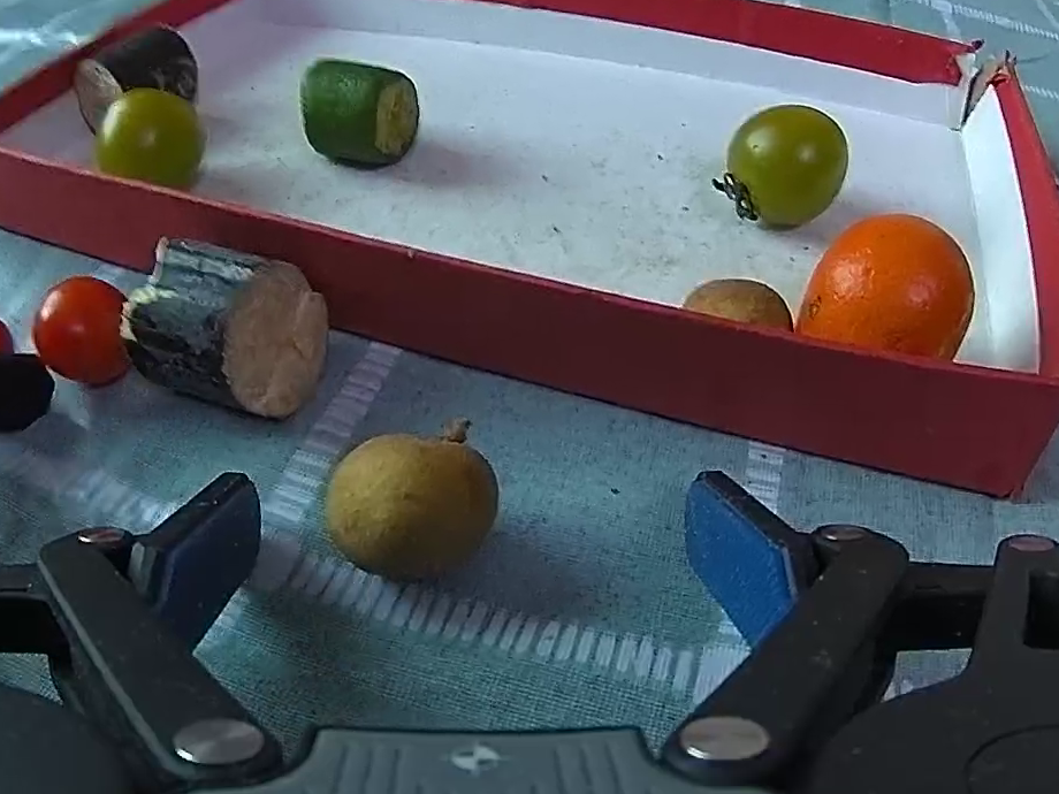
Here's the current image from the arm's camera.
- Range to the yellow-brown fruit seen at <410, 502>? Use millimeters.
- Somewhere near 141 millimeters.
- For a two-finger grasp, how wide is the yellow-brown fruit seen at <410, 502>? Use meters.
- 0.031 meters, roughly.
